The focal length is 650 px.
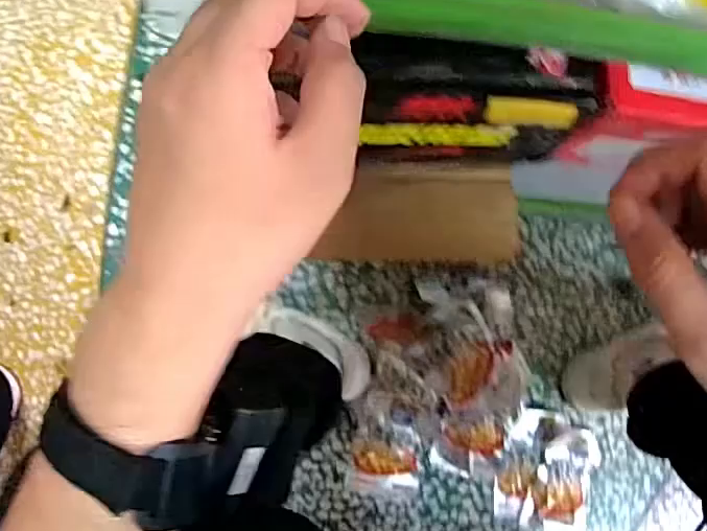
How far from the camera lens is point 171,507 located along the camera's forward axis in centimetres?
21.6

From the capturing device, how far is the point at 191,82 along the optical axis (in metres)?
0.184

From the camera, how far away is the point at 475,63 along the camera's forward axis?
0.391 meters

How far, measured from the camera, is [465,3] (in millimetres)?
370

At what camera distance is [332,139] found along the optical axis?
8.14 inches

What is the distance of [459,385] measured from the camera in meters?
0.677

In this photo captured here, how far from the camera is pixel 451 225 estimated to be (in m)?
0.760
